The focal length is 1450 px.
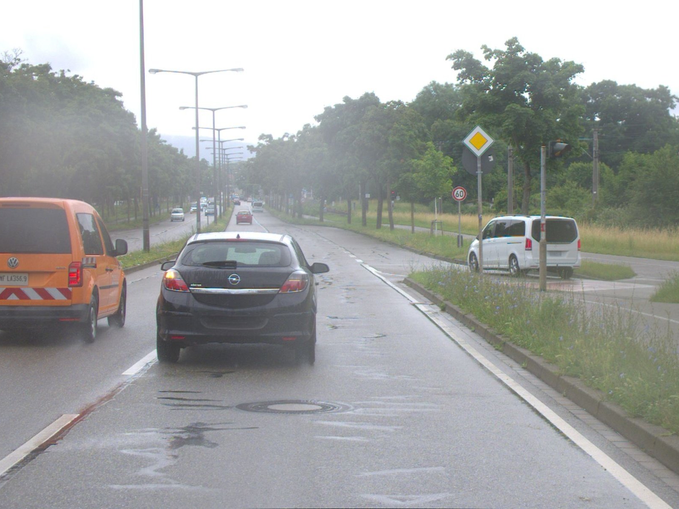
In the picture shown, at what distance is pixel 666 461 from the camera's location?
9520 millimetres

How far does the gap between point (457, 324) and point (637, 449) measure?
488 inches

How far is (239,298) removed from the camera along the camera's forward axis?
47.3 feet

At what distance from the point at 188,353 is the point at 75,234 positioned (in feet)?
9.74

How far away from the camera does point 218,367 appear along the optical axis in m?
14.9

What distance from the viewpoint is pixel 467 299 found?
2602 cm

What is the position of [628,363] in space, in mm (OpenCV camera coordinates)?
(2530, 950, 12721)

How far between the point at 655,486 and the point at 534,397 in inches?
175

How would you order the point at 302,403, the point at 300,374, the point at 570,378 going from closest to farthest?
the point at 302,403, the point at 570,378, the point at 300,374

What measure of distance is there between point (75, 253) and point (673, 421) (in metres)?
8.53

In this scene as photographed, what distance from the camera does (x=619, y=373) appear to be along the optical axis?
12.3 metres

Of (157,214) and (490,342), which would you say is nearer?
(490,342)

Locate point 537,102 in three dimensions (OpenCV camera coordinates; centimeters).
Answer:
(716, -546, 5249)

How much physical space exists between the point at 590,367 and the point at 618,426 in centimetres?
233

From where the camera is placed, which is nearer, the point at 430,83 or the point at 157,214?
the point at 430,83

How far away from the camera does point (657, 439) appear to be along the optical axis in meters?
9.98

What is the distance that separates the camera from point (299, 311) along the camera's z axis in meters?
14.5

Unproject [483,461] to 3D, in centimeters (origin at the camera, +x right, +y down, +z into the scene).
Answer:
(94, 135, 952)

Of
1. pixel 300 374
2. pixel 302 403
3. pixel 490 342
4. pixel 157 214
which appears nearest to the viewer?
pixel 302 403

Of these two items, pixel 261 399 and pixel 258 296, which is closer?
pixel 261 399

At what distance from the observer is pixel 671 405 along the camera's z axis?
10.6m

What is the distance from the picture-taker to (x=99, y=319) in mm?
16926

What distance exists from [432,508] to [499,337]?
465 inches
